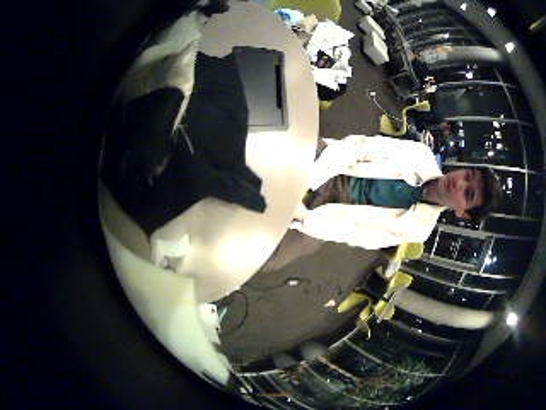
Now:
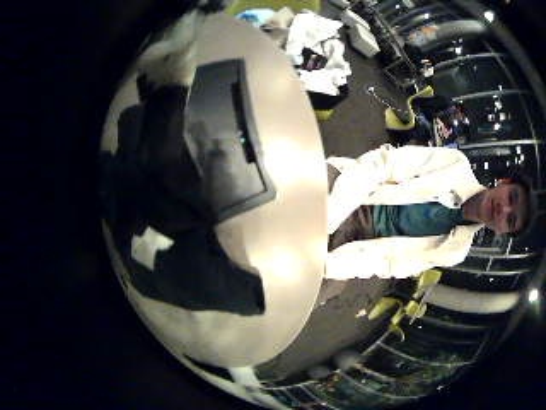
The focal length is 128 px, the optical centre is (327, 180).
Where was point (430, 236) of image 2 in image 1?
[394, 208]
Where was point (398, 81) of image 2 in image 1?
[399, 91]
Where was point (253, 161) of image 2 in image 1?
[280, 108]
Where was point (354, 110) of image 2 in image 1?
[352, 109]
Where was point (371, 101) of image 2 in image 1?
[370, 105]
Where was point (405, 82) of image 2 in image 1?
[406, 94]
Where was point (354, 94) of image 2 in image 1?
[355, 95]
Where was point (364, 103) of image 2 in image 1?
[363, 105]
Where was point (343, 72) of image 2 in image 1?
[345, 74]
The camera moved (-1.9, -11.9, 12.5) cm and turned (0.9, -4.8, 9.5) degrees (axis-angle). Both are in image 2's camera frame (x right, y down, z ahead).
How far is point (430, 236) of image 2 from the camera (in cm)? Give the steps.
Same point in image 1: (394, 208)
Lens distortion: too large to triangulate
Depth by eye ≈ 34.4 cm
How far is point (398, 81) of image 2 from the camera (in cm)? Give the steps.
Same point in image 1: (399, 91)
Lens distortion: too large to triangulate
Depth by eye ≈ 207.4 cm
